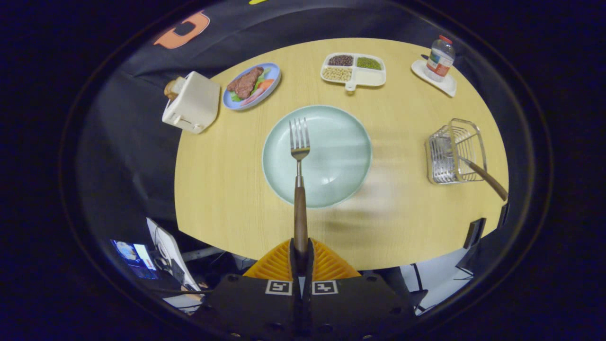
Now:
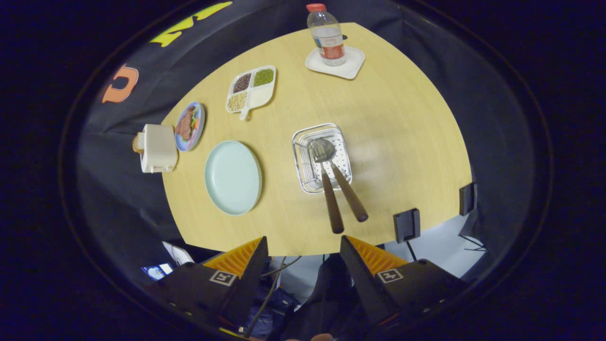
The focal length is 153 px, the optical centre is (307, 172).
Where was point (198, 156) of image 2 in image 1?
[253, 118]
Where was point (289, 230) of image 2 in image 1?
[377, 235]
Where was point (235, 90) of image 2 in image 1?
[332, 63]
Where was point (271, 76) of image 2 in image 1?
[380, 65]
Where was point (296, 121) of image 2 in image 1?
[409, 112]
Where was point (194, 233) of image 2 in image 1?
[198, 219]
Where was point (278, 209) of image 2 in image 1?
[374, 205]
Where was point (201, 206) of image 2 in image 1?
[230, 184]
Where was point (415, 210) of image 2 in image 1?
[484, 220]
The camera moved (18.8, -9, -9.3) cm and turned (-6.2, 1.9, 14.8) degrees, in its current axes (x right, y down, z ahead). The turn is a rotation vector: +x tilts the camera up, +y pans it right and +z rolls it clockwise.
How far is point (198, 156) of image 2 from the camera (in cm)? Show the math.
Same point in image 1: (253, 118)
Lens distortion: too large to triangulate
Depth ≈ 42.8 cm
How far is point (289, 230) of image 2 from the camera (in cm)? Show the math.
Same point in image 1: (377, 235)
Lens distortion: too large to triangulate
Depth ≈ 33.9 cm
